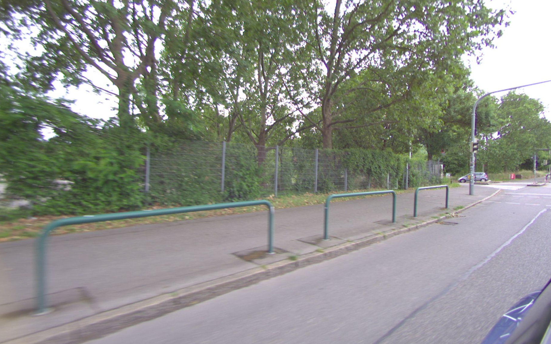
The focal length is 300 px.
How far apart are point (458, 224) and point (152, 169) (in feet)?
28.2

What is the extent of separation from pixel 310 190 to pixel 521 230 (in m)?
8.59

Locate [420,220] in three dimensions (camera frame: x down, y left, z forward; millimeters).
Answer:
(1273, -3924, 8166)

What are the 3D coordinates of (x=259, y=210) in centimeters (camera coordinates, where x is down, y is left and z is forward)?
(112, 49, 912)

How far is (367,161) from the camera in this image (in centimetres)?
1602

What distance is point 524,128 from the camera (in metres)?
54.1

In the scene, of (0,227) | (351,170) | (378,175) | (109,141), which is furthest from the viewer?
(378,175)

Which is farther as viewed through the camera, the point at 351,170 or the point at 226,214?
the point at 351,170

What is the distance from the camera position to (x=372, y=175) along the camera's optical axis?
16.8 meters

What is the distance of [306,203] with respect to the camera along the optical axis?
1076 cm

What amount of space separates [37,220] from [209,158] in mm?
4668

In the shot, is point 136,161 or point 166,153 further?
point 166,153

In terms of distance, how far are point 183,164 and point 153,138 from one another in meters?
1.18

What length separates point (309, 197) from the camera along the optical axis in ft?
37.8

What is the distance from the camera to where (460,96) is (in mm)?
23271

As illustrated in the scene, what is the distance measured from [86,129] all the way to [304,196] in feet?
25.2

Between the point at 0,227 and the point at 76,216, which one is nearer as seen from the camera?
the point at 0,227

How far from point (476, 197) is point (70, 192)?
55.3 ft

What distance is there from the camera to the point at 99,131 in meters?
7.43

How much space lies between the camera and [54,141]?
6996 mm

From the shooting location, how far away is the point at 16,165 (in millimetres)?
6194

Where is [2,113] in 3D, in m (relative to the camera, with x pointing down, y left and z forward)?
(-1.12, 5.39, 5.84)

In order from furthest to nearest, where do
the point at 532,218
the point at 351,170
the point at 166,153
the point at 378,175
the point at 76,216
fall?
the point at 378,175 > the point at 351,170 > the point at 532,218 > the point at 166,153 > the point at 76,216
